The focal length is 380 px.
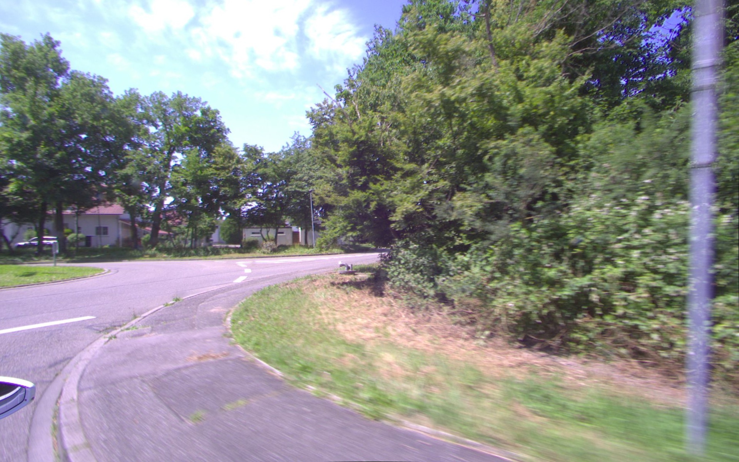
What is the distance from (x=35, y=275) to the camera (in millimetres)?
12574

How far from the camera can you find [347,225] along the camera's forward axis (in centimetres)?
1007

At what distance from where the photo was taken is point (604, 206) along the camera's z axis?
21.2 ft

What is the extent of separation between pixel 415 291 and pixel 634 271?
4.72 m

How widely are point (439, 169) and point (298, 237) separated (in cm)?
3804

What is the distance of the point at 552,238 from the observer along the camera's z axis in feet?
23.6

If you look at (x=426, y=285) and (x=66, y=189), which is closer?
(x=426, y=285)

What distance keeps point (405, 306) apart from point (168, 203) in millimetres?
26255

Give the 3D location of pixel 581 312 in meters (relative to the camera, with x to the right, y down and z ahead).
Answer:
(3.67, 1.23, 6.54)

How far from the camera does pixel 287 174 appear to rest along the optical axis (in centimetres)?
3563

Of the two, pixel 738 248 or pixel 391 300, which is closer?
pixel 738 248

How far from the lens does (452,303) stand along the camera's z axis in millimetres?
8291

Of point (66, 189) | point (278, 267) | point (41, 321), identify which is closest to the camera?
point (41, 321)

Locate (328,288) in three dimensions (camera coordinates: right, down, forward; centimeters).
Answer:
(-113, 133, 1034)

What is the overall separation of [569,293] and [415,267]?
4.32 m

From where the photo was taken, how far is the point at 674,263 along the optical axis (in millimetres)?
5477

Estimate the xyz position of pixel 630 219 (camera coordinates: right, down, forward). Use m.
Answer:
(4.27, -0.29, 6.19)

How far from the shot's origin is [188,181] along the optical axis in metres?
33.8

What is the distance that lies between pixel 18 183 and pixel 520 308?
3213cm

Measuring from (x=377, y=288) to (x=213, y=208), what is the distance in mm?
29888

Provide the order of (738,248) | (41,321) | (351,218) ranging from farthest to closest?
(351,218) > (41,321) > (738,248)

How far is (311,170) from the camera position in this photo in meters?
32.7

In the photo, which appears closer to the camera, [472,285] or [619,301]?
[619,301]
